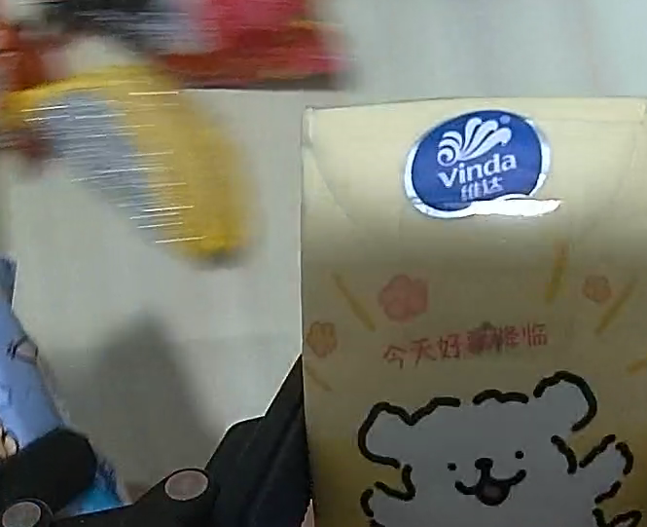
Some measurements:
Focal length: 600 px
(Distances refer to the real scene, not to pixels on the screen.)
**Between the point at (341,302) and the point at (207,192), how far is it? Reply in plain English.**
Between the point at (207,192) and the point at (341,302), the distance is 5.6 in.

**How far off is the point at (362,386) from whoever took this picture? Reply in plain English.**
The distance from the camera to the point at (362,386) is 3.7 in.

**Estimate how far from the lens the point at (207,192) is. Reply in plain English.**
In this image, the depth of the point at (207,192) is roughly 8.8 in.

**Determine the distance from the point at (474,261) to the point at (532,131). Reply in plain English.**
The segment joining the point at (474,261) and the point at (532,131) has a length of 0.9 in.

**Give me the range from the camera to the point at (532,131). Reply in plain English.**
The camera sees the point at (532,131) at a depth of 3.3 in.

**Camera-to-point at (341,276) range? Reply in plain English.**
The z-distance from the camera to the point at (341,276) is 3.7 in.

